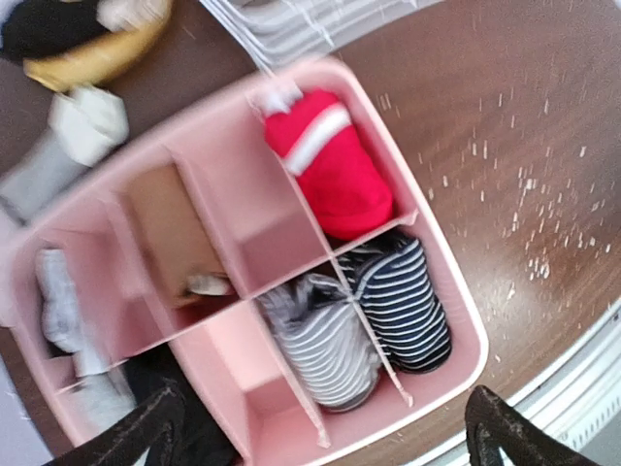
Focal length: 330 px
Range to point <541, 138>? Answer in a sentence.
That's 280 millimeters.

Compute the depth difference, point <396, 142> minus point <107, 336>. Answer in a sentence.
Point <396, 142> is 80 millimeters farther back.

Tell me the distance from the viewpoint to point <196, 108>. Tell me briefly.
Roughly 265 millimeters.

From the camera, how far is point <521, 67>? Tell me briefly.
282 millimeters or so.

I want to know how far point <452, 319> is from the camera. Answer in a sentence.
The depth is 204 millimeters.

